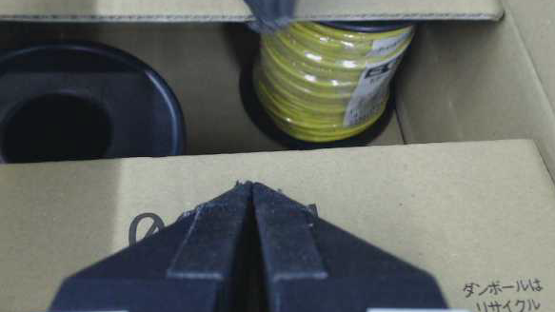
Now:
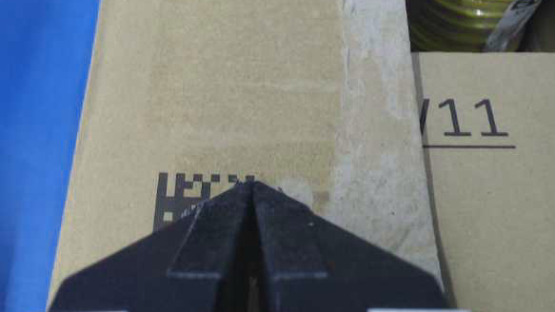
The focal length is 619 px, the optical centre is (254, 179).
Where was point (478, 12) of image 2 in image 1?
[333, 82]
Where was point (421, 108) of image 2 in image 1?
hidden
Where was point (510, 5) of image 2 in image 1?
[363, 73]
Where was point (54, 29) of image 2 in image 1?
out of view
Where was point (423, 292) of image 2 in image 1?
on the gripper
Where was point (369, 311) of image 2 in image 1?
on the gripper
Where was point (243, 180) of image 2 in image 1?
moved
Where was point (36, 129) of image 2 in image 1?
out of view
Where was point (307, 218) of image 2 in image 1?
on the gripper
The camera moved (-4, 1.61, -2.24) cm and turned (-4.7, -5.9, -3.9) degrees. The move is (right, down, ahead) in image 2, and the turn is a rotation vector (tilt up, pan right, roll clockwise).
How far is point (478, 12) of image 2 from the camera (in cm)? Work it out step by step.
Same point in image 1: (333, 82)
Lens distortion: small
With the camera's turn undone = (333, 82) rotated by (4.7, 5.9, 3.9) degrees = (409, 35)
Parallax in x = 409 - 478 = -69 px
Pixels from centre = 409 - 254 = 155 px
Depth = (focal length * move right - pixels from centre * move ahead) / parallax = (619 * (-4) - 155 * (-2.24)) / (-69) = (-2476 - (-347.2)) / (-69) = -2128.8 / (-69) = 30.9 cm
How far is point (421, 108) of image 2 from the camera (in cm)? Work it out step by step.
Same point in image 1: hidden, so can't triangulate
Depth ~ 18.1 cm
